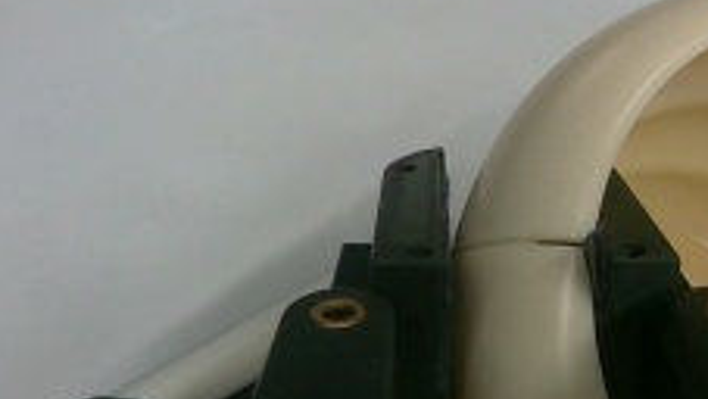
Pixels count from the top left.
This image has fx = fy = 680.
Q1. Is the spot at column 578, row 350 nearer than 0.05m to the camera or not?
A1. No.

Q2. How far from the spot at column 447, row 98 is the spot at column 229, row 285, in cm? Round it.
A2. It's about 9cm.

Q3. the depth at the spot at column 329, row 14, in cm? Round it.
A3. I'd say 23cm.

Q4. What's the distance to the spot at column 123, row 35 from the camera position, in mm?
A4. Maybe 228mm.

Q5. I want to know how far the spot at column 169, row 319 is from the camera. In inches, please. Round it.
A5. Its depth is about 7in.

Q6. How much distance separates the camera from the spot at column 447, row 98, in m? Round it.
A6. Maybe 0.22m.

